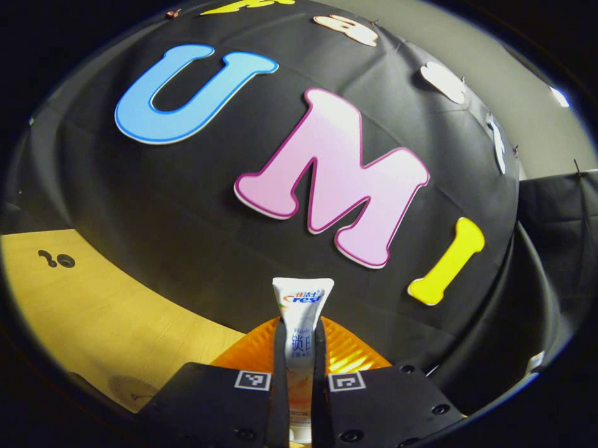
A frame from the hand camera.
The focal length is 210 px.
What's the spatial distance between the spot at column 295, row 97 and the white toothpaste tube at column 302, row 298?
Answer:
43.4 cm
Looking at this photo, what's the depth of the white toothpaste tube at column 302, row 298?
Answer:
13.1 cm
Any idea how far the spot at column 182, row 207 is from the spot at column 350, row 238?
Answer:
34.0 cm
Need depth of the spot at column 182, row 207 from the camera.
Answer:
33.6 cm
